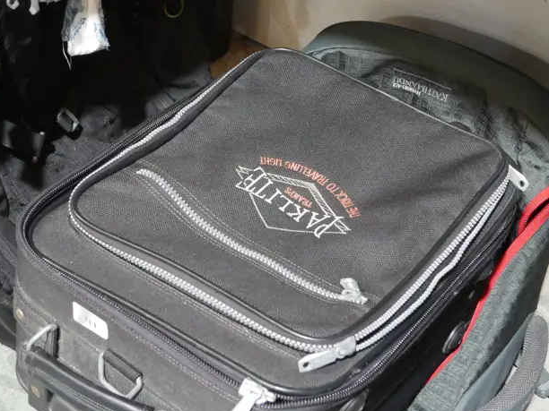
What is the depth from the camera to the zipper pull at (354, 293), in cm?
96.8
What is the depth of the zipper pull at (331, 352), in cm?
93.0
